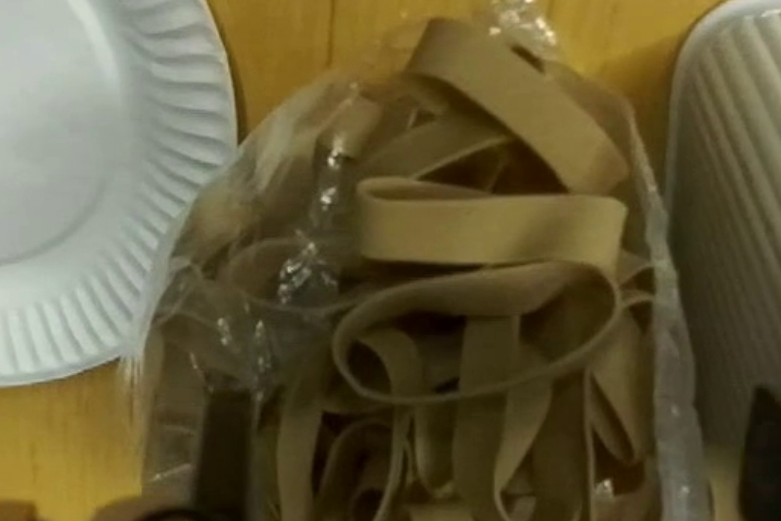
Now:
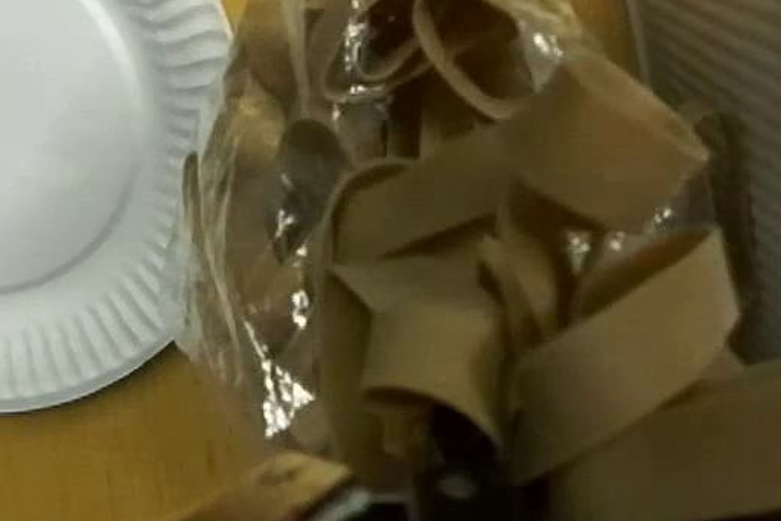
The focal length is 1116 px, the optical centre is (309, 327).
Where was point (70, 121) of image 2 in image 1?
[43, 122]
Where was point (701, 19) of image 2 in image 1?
[728, 291]
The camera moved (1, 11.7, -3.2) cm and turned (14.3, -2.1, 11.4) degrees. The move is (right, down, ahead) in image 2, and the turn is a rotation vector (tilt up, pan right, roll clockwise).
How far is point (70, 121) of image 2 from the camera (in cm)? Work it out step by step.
Match in image 1: (43, 122)
Lens distortion: small
Without the rotation = (43, 122) rotated by (-14.3, 2.1, -11.4) degrees = (81, 453)
Parallax in y = 453 - 121 = 332 px
Pixels from centre = 453 - 327 = 126 px
Depth = (focal length * move down - pixels from centre * move ahead) / parallax = (1116 * 11.7 - 126 * (-3.2)) / 332 = (13057.2 - (-403.2)) / 332 = 13460.4 / 332 = 40.5 cm
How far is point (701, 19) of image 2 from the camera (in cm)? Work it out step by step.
Match in image 1: (728, 291)
Lens distortion: small
Without the rotation = (728, 291) rotated by (-14.3, 2.1, -11.4) degrees = (794, 483)
Parallax in y = 483 - 19 = 464 px
Pixels from centre = 483 - 327 = 156 px
Depth = (focal length * move down - pixels from centre * move ahead) / parallax = (1116 * 11.7 - 156 * (-3.2)) / 464 = (13057.2 - (-499.2)) / 464 = 13556.4 / 464 = 29.2 cm
